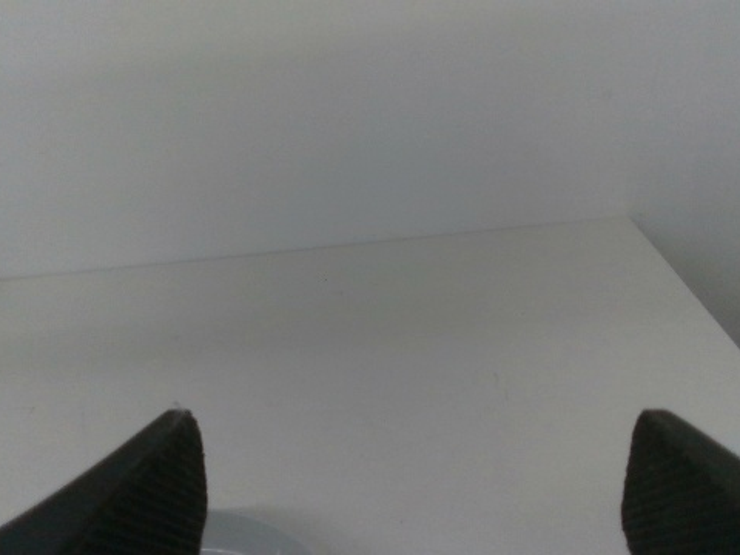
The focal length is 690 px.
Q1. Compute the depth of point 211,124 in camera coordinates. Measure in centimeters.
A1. Approx. 59.6 cm

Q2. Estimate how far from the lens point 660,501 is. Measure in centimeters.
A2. Approx. 10.5 cm

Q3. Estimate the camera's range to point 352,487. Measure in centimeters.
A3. Approx. 36.6 cm

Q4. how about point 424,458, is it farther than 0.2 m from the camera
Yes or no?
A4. Yes

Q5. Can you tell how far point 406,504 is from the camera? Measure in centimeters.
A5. Approx. 35.2 cm

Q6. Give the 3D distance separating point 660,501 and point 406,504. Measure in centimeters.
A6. Approx. 26.1 cm

